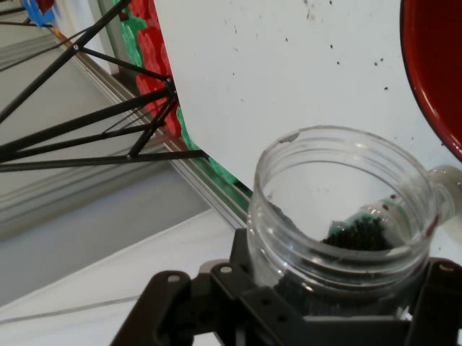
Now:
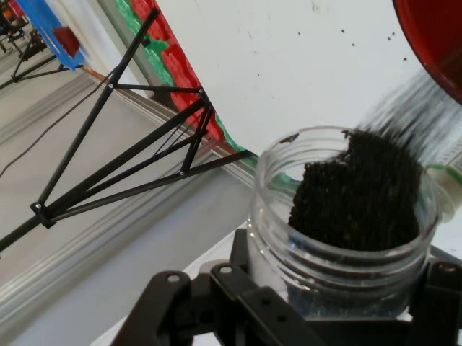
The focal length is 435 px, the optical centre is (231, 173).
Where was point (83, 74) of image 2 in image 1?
[49, 35]
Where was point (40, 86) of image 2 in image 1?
[0, 35]
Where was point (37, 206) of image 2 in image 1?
out of view
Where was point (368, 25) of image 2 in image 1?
[359, 46]
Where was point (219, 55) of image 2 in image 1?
[198, 45]
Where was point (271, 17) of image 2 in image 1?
[263, 16]
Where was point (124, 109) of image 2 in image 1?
[83, 80]
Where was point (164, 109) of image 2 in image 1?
[124, 90]
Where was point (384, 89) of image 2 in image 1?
[358, 115]
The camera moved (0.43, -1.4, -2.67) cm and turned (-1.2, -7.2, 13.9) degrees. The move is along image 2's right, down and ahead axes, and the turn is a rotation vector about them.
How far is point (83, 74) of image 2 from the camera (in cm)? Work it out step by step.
Same point in image 1: (49, 35)
Lens distortion: small
Corrected for the turn = (49, 35) rotated by (1.2, 7.2, -13.9) degrees = (82, 71)
Parallax in y = 71 - 74 = -3 px, too small to triangulate
Depth ≈ 272.0 cm
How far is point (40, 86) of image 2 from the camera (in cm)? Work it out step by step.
Same point in image 1: (0, 35)
Lens distortion: small
Corrected for the turn = (0, 35) rotated by (1.2, 7.2, -13.9) degrees = (39, 84)
Parallax in y = 84 - 86 = -2 px, too small to triangulate
Depth ≈ 283.6 cm
